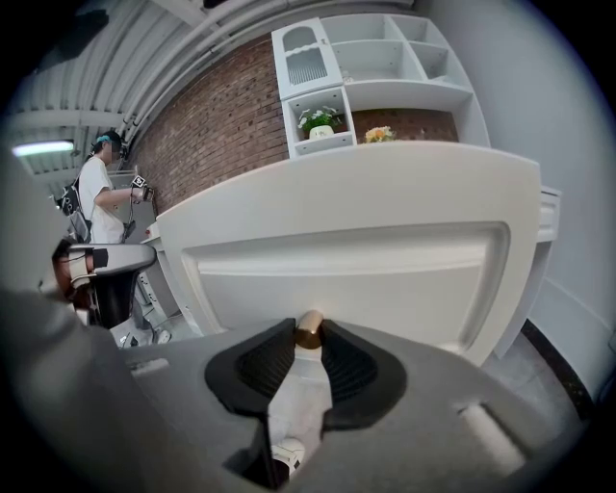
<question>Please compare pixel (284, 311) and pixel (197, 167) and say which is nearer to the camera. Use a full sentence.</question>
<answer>Between pixel (284, 311) and pixel (197, 167), the one closer to the camera is pixel (284, 311).</answer>
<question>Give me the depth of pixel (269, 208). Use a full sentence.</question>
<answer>From where the picture was taken, pixel (269, 208) is about 9.3 cm away.</answer>
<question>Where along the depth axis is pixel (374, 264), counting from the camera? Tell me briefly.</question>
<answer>Pixel (374, 264) is at a depth of 9.3 cm.</answer>
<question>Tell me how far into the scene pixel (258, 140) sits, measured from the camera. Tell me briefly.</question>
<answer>Pixel (258, 140) appears at a camera distance of 88.6 cm.</answer>
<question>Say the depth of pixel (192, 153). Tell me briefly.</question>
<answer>The photo places pixel (192, 153) at a depth of 103.0 cm.</answer>
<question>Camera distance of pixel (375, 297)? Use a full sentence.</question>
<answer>From where the picture was taken, pixel (375, 297) is about 9.5 cm away.</answer>
